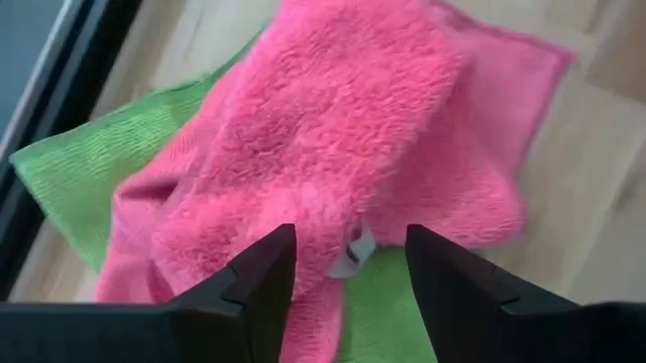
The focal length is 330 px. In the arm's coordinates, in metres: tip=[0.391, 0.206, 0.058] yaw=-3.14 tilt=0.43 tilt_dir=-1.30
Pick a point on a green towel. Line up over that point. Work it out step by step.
Green towel: at (82, 171)
Where the gripper would land: (356, 237)
Gap right in the image ~ -0.132 m
Gap up in the image ~ 0.029 m
Image right, in the arm's axes = (cos(yaw), sin(yaw)) = (cos(-3.14), sin(-3.14)) = (-1.000, -0.002)
Image up, in the arm's axes = (-sin(yaw), cos(yaw)) = (0.002, -1.000)
Move = gap right * image right + gap up * image up = -0.132 * (-1.000, -0.002) + 0.029 * (0.002, -1.000) = (0.132, -0.029) m
Target = tip + move = (0.391, 0.206) + (0.132, -0.029) = (0.523, 0.177) m
Length of the move = sqrt(0.132**2 + (-0.029)**2) = 0.135 m
Lined up before moving (within 0.02 m)? 0.135 >= 0.02, so no
